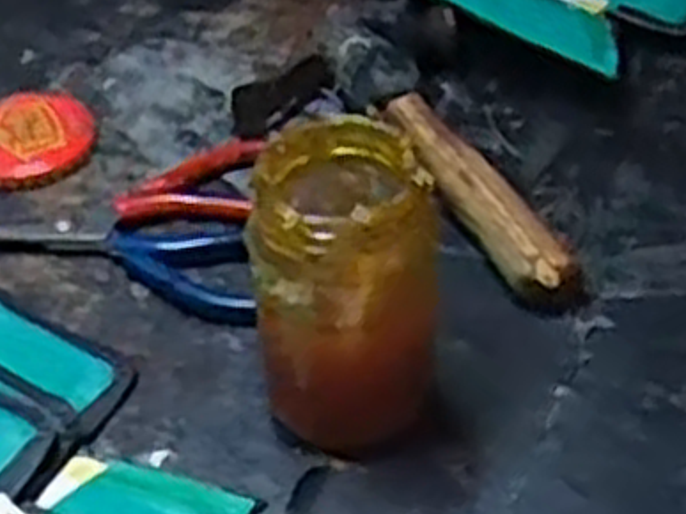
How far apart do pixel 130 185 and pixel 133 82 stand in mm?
77

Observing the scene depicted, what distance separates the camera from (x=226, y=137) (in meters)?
0.593

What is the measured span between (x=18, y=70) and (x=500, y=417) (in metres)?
0.307

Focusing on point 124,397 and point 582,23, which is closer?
point 124,397

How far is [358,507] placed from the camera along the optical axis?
0.442 metres

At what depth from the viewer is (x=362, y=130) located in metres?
0.424

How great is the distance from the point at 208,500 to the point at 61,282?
12.8 centimetres

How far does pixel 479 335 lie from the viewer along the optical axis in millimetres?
497

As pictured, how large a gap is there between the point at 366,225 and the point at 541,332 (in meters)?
0.138

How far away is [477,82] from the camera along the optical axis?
61.1cm

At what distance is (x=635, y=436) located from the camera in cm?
46.0

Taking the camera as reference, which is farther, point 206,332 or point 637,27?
point 637,27

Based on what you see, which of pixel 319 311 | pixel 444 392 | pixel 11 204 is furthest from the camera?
pixel 11 204

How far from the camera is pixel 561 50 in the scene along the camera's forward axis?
1.898ft

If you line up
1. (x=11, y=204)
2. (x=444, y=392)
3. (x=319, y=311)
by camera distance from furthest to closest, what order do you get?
(x=11, y=204) → (x=444, y=392) → (x=319, y=311)

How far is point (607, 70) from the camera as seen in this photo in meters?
0.566

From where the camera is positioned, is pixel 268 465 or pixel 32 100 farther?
pixel 32 100

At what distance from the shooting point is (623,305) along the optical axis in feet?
1.664

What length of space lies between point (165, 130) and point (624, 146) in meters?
0.210

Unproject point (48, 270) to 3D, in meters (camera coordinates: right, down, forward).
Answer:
(-0.117, 0.005, 0.531)

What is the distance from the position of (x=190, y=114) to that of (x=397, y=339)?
0.218 metres

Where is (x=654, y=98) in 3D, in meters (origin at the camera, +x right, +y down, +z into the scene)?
(0.149, -0.076, 0.610)

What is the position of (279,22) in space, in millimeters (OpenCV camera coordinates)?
(-32, -119, 658)
